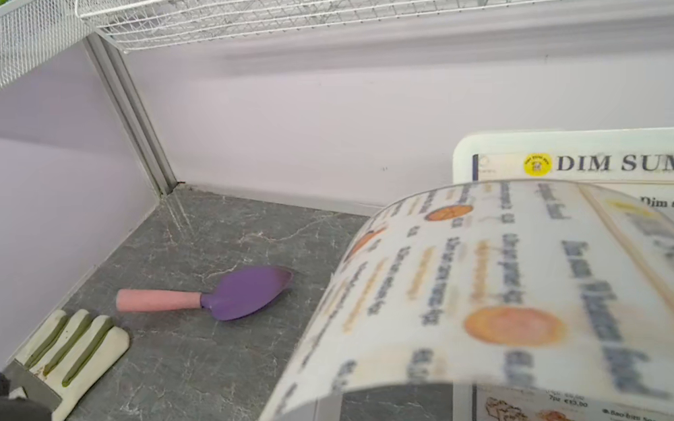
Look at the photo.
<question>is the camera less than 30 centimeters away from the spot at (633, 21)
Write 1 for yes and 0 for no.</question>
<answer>0</answer>
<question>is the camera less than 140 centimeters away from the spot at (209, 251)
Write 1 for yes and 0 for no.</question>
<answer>1</answer>
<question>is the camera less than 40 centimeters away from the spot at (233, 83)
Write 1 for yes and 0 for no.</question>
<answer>0</answer>
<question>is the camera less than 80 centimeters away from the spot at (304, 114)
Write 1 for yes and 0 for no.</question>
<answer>1</answer>
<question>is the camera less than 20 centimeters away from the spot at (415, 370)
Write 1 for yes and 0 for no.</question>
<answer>1</answer>
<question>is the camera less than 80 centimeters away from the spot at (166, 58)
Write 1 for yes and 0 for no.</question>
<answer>1</answer>
